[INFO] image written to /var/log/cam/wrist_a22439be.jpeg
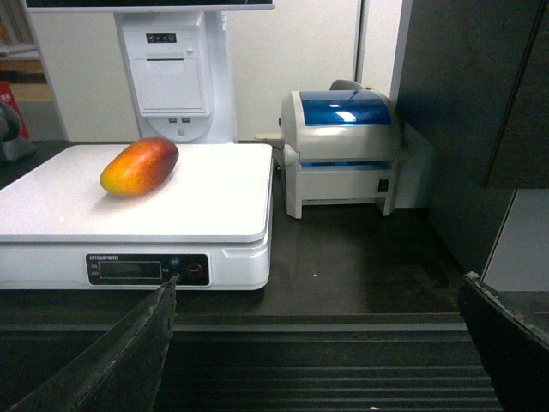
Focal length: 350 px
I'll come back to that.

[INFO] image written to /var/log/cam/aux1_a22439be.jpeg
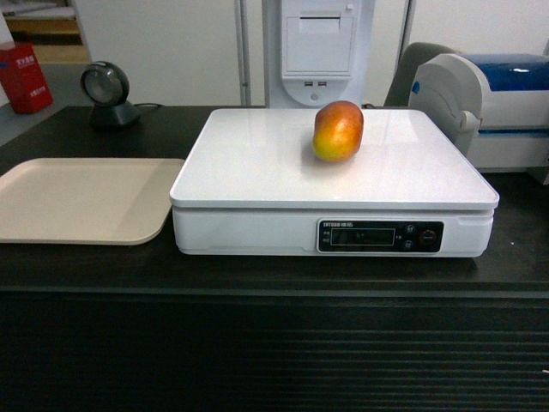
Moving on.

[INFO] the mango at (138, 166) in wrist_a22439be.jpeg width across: 0.060m
